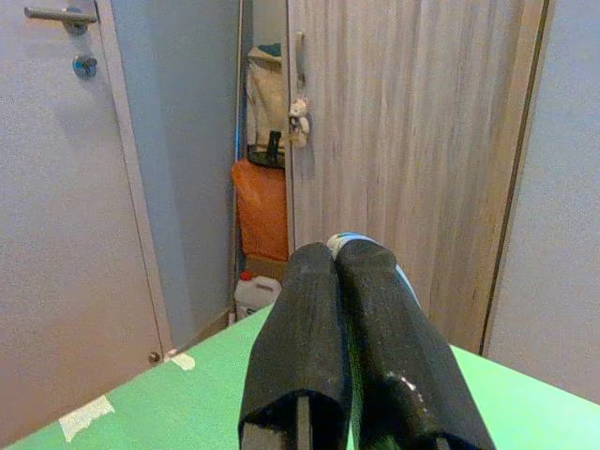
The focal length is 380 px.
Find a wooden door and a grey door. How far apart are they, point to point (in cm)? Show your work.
Wooden door: at (412, 141), depth ≈ 80.2 cm
Grey door: at (66, 188), depth ≈ 77.0 cm
Gap across the image ≈ 71.9 cm
Depth gap = 80.2 − 77.0 = 3.2 cm
Distance = √(gap across the image² + depth gap²) = √(71.9² + 3.2²) = 72.0 cm
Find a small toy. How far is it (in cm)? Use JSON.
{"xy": [300, 119], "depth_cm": 86.5}
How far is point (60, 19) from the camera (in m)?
0.689
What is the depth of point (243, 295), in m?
1.147
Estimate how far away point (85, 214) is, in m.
0.815
